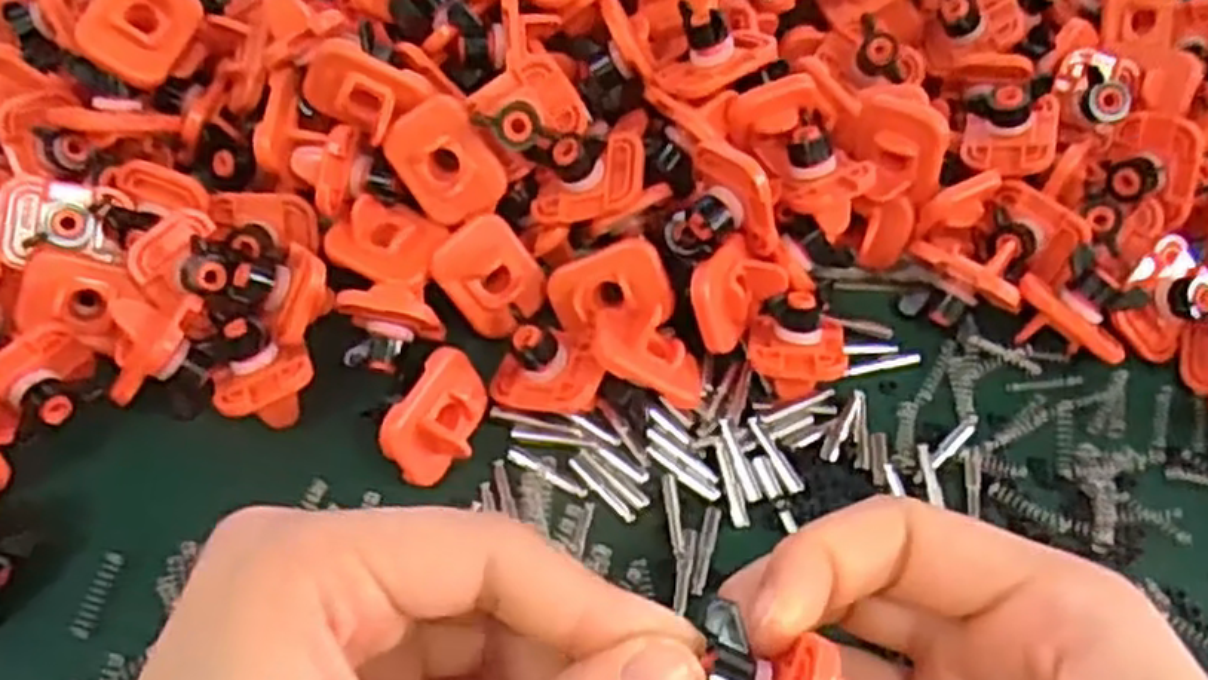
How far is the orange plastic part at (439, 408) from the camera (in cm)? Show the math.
Endpoints: (477, 371), (400, 473)
Physical size ≈ 3.5 cm
Size in pixels = sqrt((477 - 400)^2 + (473 - 371)^2) = 128 px
Focal length ≈ 1020 px
Depth = focal length * physical size / size in pixels = 1020 * 3.5 / 128 = 27.9 cm
